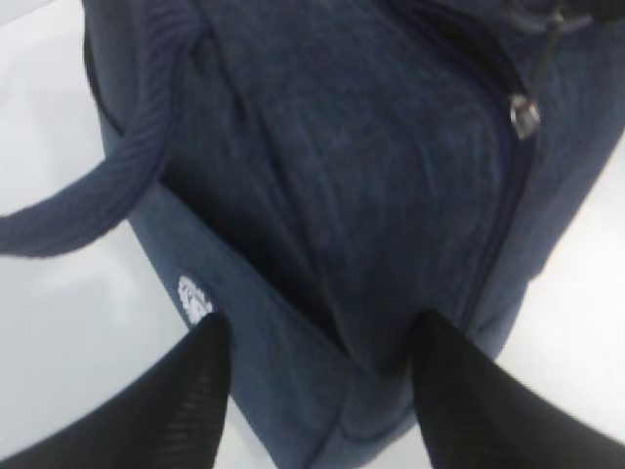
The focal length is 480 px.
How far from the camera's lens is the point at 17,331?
0.878 feet

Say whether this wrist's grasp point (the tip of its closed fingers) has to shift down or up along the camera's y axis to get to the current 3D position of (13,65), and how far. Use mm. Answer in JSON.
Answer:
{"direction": "up", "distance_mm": 146}

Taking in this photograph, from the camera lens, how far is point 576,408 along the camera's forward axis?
248 mm

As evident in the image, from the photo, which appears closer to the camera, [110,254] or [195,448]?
[195,448]

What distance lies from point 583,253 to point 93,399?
0.287 m

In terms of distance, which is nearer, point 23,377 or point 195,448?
point 195,448

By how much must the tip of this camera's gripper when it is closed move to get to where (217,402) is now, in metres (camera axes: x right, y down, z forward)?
(-0.023, 0.008, -0.015)

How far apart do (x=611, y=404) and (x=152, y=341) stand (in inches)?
9.61

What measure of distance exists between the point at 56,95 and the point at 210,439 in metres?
0.328

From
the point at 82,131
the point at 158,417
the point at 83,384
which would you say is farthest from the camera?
the point at 82,131

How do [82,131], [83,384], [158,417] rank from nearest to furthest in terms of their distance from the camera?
[158,417] < [83,384] < [82,131]

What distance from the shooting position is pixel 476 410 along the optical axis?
0.257ft

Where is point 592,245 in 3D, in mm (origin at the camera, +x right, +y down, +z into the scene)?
(169, 16, 293)

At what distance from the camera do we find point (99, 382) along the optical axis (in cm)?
25.4

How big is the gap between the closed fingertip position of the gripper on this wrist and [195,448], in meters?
0.040

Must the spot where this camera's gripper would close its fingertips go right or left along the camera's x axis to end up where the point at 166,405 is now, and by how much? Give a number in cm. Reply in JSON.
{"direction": "left", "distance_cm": 2.6}

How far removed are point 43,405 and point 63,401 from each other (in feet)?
0.033

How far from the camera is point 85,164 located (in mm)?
322

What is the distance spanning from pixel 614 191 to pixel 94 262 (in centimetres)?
32.7

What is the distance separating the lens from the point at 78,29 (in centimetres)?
38.4

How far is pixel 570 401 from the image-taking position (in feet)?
0.821

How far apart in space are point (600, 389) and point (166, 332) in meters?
0.233

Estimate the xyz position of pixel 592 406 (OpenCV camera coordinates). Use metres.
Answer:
(0.144, 0.097, 0.249)

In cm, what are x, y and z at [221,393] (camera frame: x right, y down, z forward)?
(-2.0, 3.9, 10.8)

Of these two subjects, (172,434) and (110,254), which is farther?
(110,254)

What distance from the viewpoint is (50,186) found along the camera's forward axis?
1.030 feet

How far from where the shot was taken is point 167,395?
8.1 centimetres
